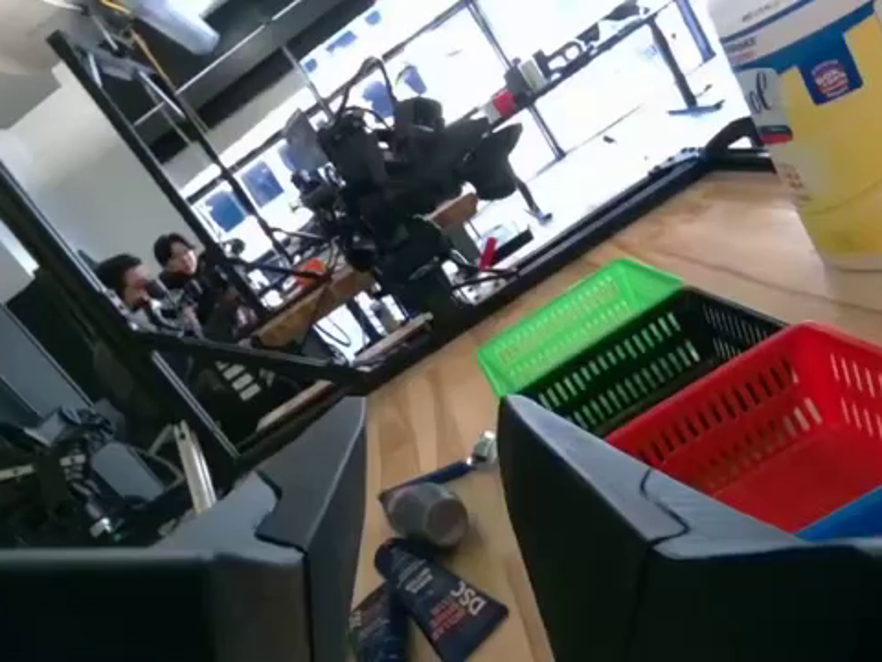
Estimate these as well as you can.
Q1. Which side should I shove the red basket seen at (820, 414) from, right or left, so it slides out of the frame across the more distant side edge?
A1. right

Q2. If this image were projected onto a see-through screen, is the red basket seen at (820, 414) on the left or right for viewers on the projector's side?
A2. right

